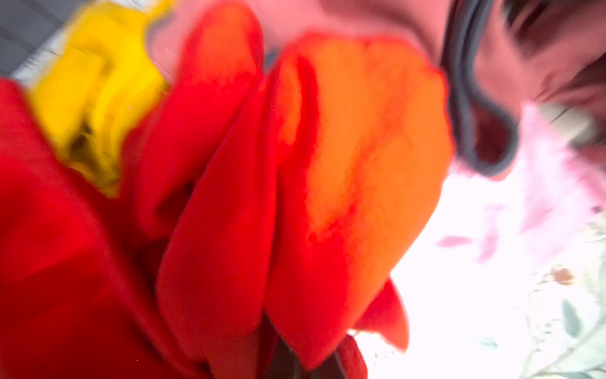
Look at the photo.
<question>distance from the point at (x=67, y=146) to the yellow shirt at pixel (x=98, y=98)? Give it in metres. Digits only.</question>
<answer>0.040</answer>
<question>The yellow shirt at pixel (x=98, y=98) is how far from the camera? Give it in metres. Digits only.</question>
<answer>0.156</answer>
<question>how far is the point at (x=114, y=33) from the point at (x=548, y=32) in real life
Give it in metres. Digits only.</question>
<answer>0.339</answer>
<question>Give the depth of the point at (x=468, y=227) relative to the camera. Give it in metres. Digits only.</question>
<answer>0.164</answer>
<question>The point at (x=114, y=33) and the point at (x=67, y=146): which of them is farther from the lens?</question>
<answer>point at (x=114, y=33)</answer>
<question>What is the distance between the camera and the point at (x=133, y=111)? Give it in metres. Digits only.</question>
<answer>0.151</answer>
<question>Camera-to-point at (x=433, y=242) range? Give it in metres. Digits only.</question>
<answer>0.161</answer>
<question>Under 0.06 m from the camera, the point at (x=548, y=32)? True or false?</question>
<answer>False.</answer>
